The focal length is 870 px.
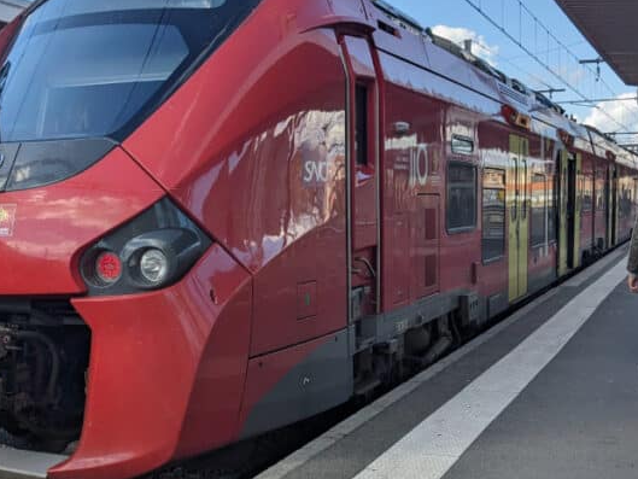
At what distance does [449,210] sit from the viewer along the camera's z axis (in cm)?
696

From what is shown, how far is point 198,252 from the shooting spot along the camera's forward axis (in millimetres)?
3750

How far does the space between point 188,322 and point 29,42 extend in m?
2.10

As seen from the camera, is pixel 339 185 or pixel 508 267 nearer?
pixel 339 185

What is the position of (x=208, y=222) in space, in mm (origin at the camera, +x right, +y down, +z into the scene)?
(-494, -75, 3822)

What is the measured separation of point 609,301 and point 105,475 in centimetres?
835

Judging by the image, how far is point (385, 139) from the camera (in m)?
5.47

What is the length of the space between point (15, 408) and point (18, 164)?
1123mm

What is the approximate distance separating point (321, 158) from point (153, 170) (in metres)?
1.20

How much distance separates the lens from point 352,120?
16.5ft

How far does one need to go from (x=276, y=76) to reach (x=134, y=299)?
1393 millimetres

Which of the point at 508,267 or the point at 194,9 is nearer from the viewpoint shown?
the point at 194,9

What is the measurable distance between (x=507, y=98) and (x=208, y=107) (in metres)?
6.09

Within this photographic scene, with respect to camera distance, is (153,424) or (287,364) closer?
(153,424)

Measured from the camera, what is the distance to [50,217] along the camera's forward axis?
3708 mm

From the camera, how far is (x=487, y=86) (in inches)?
341

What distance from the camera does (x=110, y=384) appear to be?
3671 millimetres

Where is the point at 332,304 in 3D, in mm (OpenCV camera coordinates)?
(69, 358, 4802)

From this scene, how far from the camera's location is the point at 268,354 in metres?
4.20

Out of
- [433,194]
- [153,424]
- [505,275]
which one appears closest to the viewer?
[153,424]

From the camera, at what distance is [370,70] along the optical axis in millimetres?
5336

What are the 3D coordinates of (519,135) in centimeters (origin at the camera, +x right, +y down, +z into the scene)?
(219, -114, 978)

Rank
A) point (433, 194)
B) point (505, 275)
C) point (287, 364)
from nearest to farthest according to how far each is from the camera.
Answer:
point (287, 364) → point (433, 194) → point (505, 275)
